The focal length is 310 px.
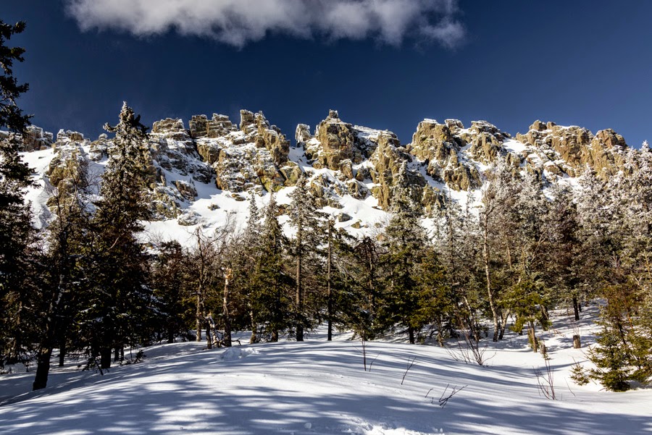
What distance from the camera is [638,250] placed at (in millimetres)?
23688

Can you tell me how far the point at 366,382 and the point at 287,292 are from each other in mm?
16431

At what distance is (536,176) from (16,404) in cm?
5049

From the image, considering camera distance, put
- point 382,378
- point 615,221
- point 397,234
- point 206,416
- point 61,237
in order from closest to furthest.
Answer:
point 206,416, point 382,378, point 61,237, point 397,234, point 615,221

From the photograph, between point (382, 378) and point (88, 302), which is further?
point (88, 302)

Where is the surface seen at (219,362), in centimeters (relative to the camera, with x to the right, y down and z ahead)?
(-259, 353, 745)

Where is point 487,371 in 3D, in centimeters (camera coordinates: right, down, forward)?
(492, 468, 933)

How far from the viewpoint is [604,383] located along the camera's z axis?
882 cm

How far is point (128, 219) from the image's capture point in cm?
1495

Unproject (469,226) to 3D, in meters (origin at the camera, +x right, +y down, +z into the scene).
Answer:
(18.17, 1.20, 39.03)

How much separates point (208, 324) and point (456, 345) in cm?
1589

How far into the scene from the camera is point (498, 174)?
76.4 feet

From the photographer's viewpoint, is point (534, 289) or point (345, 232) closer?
point (534, 289)

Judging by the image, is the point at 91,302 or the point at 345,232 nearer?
the point at 91,302

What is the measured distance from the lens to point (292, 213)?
21.7m

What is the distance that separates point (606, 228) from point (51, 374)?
140 feet

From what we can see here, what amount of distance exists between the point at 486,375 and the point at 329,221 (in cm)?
1489

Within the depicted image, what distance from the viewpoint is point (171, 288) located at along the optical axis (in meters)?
26.7

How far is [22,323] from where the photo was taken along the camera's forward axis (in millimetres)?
13484

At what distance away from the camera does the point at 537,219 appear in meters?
31.3

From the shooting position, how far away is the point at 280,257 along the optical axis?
20750 millimetres

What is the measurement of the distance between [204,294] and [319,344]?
10832 millimetres

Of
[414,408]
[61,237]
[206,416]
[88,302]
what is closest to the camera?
[206,416]
